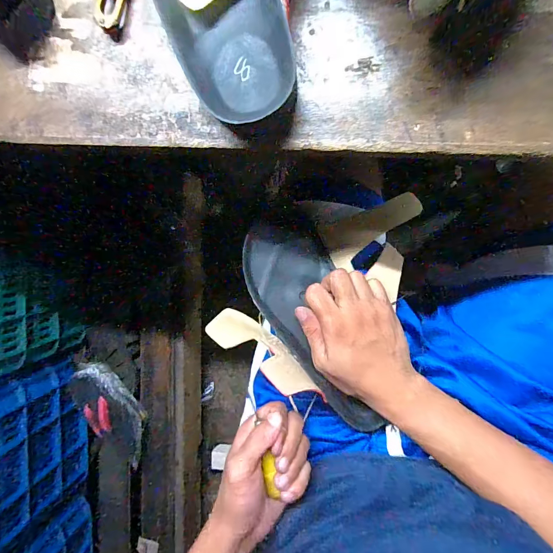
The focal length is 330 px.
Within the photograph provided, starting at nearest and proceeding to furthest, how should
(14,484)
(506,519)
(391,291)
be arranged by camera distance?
(506,519)
(391,291)
(14,484)

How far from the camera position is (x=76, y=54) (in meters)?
0.26

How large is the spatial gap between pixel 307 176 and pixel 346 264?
114 mm

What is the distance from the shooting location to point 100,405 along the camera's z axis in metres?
0.80

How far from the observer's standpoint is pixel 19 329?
0.68m

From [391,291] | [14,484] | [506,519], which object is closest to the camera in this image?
[506,519]

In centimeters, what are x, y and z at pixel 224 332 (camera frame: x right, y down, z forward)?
(-5.0, 5.3, 32.1)

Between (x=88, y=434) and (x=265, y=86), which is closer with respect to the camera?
(x=265, y=86)

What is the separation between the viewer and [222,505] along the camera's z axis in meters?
0.32

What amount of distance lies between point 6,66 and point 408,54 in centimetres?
32.9

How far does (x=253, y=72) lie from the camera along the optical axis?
225mm

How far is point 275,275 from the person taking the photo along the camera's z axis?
369mm

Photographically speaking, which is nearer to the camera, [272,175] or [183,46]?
[183,46]

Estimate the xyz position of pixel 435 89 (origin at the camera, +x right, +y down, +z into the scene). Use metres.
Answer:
(0.112, -0.133, 0.220)

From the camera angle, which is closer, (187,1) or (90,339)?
(187,1)

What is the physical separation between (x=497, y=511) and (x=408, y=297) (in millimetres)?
229

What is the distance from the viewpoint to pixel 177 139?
0.827ft

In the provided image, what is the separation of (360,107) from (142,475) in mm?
950

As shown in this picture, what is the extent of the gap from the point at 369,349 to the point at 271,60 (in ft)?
0.88

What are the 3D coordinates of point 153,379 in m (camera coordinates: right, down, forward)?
(-0.312, 0.258, 0.845)

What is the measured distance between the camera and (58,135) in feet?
0.88

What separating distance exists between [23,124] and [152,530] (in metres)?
0.96

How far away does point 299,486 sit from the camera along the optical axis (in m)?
0.33
